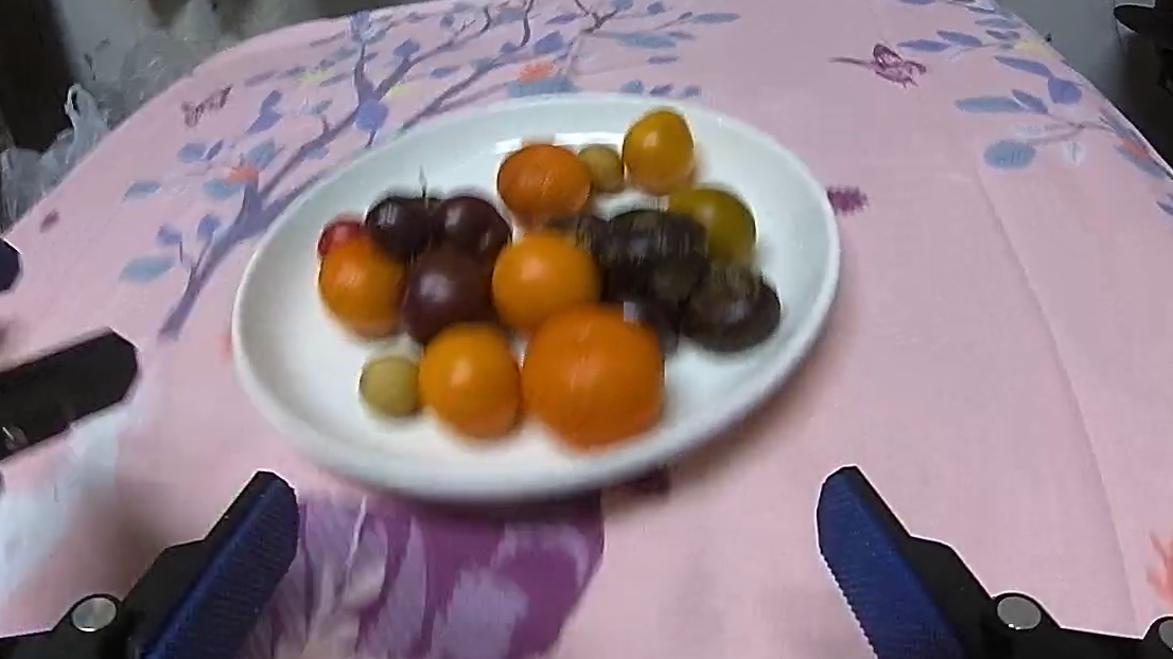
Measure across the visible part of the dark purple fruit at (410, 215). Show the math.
True span: about 2.8 cm
Edge pixels: (379, 247), (427, 199)
Span in the image = sqrt((427 - 379)^2 + (247 - 199)^2) = 68 px
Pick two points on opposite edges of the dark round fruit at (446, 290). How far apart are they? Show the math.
True span: about 3.5 cm
Edge pixels: (401, 306), (487, 277)
Span in the image = sqrt((487 - 401)^2 + (306 - 277)^2) = 91 px
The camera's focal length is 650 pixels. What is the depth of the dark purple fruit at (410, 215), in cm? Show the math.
Distance = focal length * true span / span in the image = 650 * 2.8 / 68 = 26.8 cm
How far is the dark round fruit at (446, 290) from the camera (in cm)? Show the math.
Distance = focal length * true span / span in the image = 650 * 3.5 / 91 = 25.0 cm
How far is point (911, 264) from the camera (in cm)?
25.5
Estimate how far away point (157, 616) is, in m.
0.07
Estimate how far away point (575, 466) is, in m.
0.17
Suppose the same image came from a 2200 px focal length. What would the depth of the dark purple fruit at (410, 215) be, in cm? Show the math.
Distance = focal length * true span / span in the image = 2200 * 2.8 / 68 = 90.6 cm
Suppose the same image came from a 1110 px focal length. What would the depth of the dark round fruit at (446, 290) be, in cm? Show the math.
Distance = focal length * true span / span in the image = 1110 * 3.5 / 91 = 42.7 cm
